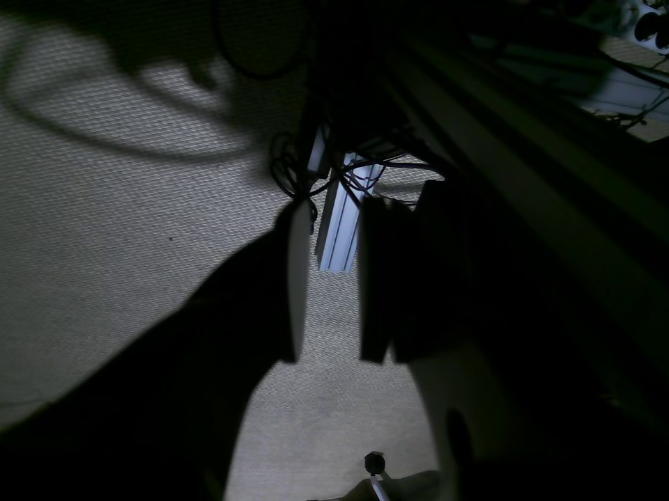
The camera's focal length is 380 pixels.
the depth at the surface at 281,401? 1.018 metres
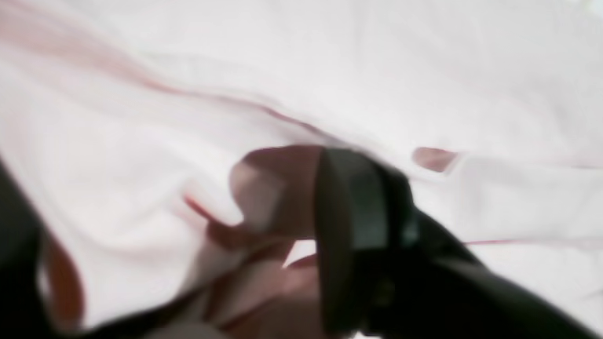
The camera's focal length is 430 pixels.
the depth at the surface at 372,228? 0.081 metres
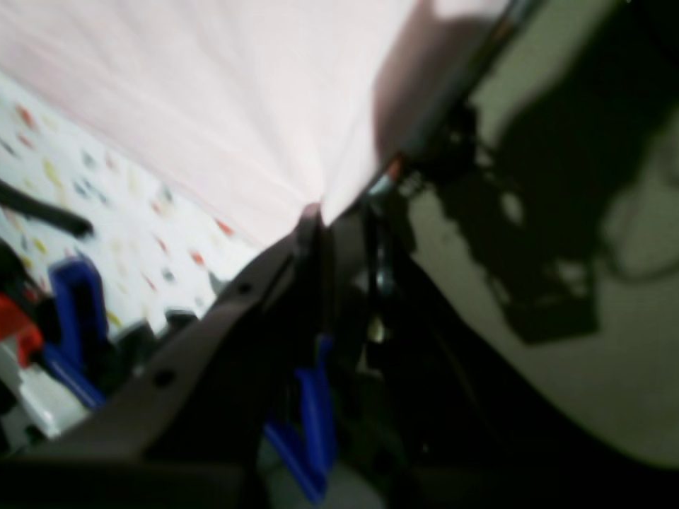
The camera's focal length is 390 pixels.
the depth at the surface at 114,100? 0.145 metres
